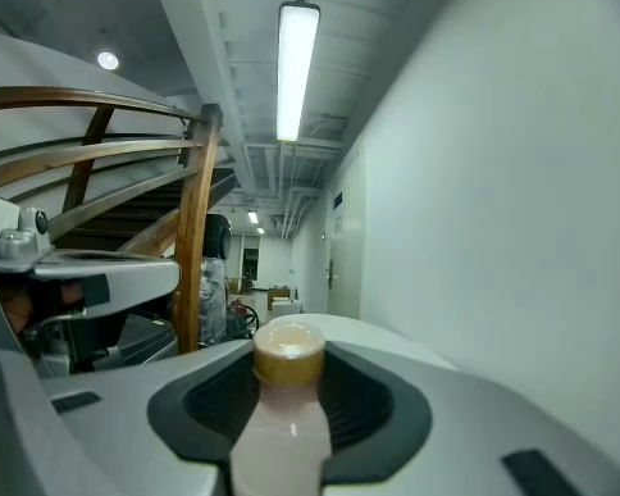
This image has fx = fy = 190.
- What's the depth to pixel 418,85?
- Pixel 418,85 sits about 23.8 inches away.
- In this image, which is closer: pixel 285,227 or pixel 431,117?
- That would be pixel 431,117.
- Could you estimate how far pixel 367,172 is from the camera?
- Depth: 44.3 inches.
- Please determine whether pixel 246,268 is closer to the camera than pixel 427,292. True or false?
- false
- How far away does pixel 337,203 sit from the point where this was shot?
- I'd estimate 68.1 inches.
